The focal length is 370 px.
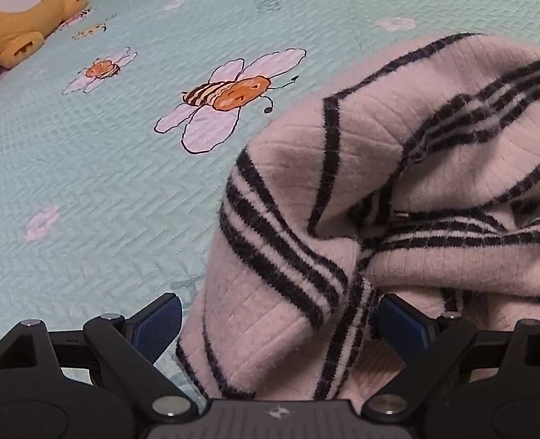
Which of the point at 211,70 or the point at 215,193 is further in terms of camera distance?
the point at 211,70

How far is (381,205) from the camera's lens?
0.162 m

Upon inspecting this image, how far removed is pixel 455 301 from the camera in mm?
146

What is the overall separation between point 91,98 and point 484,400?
572mm

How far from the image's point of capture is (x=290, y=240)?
0.380 ft

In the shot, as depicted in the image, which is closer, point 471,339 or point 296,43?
point 471,339

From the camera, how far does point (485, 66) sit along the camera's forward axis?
0.540 ft

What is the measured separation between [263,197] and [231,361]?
0.052 meters

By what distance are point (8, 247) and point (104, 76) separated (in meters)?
0.320

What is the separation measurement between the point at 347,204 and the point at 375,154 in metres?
0.024

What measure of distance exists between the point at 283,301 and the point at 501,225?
0.366ft

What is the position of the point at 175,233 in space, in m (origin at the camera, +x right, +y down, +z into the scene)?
(-0.076, 0.011, 0.288)

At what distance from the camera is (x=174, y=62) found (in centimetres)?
47.6

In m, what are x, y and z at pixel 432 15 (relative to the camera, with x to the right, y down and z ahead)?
(0.219, -0.276, 0.408)

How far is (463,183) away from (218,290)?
0.112 m

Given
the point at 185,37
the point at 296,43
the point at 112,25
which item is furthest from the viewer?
the point at 112,25

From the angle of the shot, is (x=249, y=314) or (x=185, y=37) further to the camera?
(x=185, y=37)

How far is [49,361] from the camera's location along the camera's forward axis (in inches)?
2.80

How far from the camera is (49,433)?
0.154ft

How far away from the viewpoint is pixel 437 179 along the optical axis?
0.147 metres

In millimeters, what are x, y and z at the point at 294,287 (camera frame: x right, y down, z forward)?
(7, 20, 109)

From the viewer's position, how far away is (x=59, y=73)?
0.602m

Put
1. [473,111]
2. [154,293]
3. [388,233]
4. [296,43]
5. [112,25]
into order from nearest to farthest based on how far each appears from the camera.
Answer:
[473,111], [388,233], [154,293], [296,43], [112,25]
